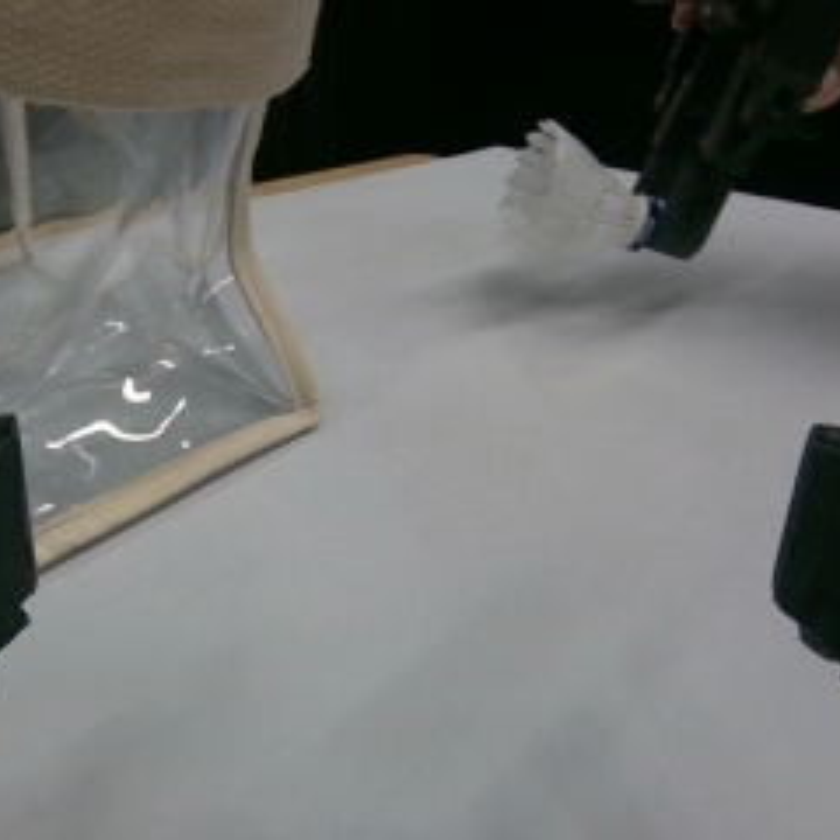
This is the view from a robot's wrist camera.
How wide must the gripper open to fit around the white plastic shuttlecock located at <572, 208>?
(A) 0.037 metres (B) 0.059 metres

B

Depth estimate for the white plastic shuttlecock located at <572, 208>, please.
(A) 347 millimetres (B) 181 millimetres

A

